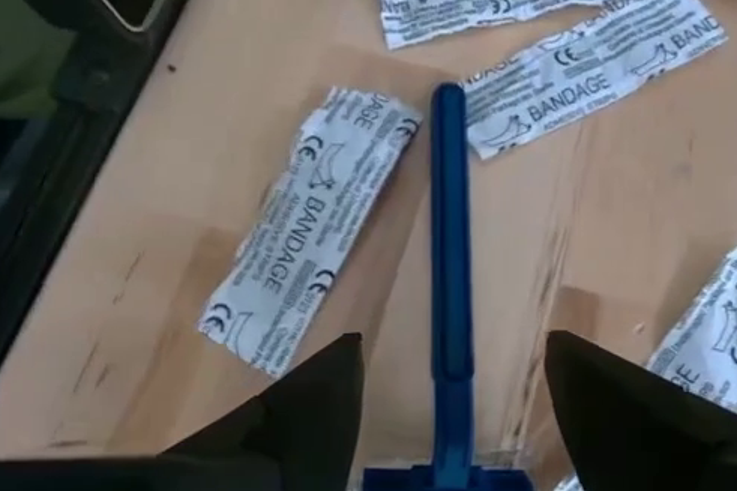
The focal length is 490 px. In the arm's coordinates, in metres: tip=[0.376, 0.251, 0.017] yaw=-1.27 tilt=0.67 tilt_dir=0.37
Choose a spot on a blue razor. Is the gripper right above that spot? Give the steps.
Blue razor: pixel (449, 296)
Where the gripper would land: (463, 350)
Gap right in the picture: about -0.003 m
Gap up in the picture: about 0.014 m
Picture right, in the arm's axes = (cos(yaw), sin(yaw)) = (cos(-1.27), sin(-1.27)) = (0.296, -0.955)
Picture up, in the arm's axes = (-sin(yaw), cos(yaw)) = (0.955, 0.296)
Move = gap right * picture right + gap up * picture up = -0.003 * (0.296, -0.955) + 0.014 * (0.955, 0.296) = (0.012, 0.007) m
New position = tip + move = (0.376, 0.251) + (0.012, 0.007) = (0.388, 0.258) m
Length of the move = sqrt(0.012^2 + 0.007^2) = 0.014 m
Lined up (within 0.02 m)? 0.014 < 0.02, so yes
